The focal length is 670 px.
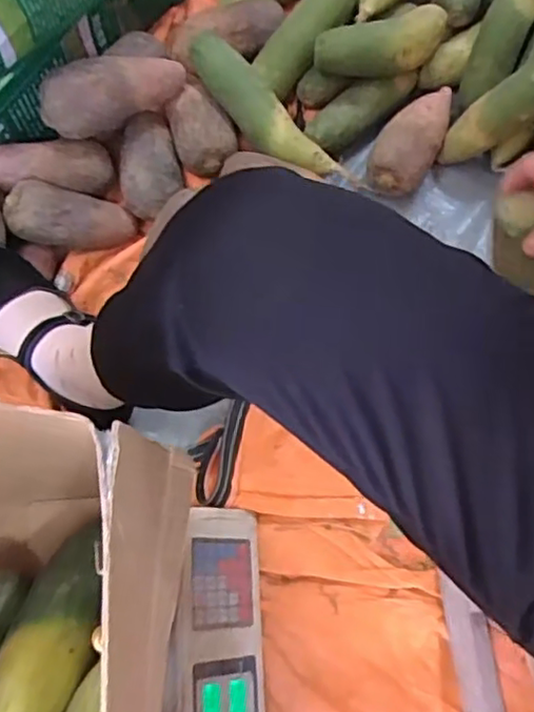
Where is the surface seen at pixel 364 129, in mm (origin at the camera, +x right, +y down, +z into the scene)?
(118, -273, 802)

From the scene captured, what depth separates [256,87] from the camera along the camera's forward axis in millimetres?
768

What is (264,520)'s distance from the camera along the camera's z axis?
26.54 inches

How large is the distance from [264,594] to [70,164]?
509mm

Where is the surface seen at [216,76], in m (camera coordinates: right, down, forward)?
(-0.058, -0.319, 0.754)

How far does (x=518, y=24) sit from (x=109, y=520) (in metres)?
0.715

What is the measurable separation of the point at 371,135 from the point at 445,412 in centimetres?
57.0

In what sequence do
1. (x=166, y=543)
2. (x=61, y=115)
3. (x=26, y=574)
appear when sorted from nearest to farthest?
1. (x=166, y=543)
2. (x=26, y=574)
3. (x=61, y=115)

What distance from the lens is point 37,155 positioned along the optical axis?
0.722 meters

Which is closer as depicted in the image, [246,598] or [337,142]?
[246,598]

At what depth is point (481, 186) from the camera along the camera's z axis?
2.692 ft

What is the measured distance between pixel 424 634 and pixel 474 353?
1.390ft

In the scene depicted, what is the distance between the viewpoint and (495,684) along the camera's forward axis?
61.8cm

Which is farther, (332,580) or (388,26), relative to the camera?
(388,26)

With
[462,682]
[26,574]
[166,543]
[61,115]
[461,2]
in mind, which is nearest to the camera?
[166,543]

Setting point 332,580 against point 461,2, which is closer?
point 332,580

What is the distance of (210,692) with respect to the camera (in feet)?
1.890

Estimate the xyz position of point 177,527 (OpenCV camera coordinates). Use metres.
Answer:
(-0.054, 0.104, 0.405)

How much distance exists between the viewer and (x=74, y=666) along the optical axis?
0.457 m

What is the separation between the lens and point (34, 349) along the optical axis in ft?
2.045

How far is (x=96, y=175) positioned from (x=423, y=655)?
0.619 meters

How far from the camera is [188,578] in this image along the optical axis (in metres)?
0.593
